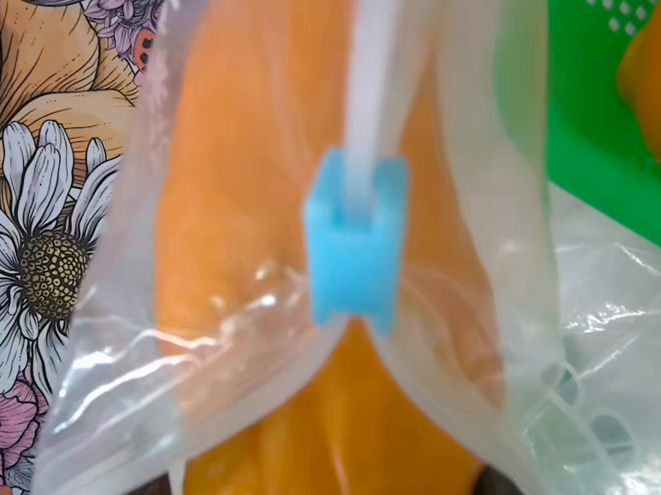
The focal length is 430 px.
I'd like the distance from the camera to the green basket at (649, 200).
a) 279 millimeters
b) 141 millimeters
b)
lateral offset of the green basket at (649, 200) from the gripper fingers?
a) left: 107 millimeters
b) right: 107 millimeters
b)
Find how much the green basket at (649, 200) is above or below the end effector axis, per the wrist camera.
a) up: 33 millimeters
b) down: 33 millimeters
a)
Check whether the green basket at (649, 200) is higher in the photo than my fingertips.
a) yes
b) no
a)
